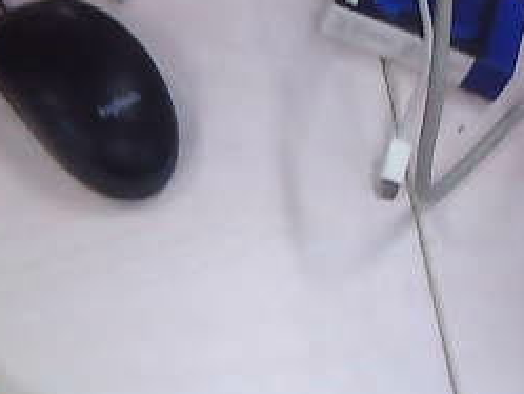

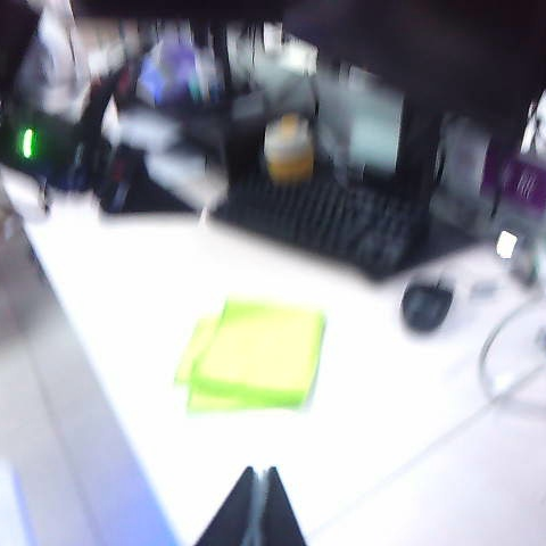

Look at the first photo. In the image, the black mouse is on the left.
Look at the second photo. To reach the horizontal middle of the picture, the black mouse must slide left.
